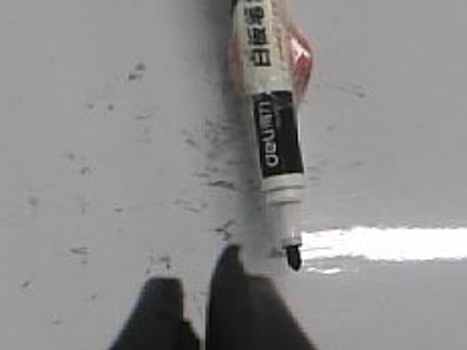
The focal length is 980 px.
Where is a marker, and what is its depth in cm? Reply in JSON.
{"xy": [272, 57], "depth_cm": 32.7}
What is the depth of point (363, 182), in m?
0.34
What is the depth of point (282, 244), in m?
0.32
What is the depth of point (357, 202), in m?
0.34
